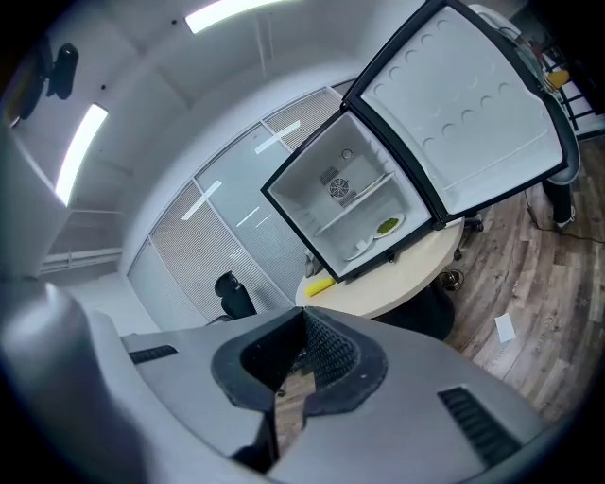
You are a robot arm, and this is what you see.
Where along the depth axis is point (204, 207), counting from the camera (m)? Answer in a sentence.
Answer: It's 1.52 m away.
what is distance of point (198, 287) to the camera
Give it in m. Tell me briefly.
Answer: Looks like 1.56 m.
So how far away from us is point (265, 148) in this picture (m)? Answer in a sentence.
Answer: Point (265, 148) sits about 1.51 m away.
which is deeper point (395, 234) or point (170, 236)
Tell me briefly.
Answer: Probably point (170, 236).
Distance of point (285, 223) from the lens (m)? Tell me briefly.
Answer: Looks like 1.52 m.
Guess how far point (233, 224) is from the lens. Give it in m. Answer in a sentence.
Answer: It's roughly 1.53 m from the lens.
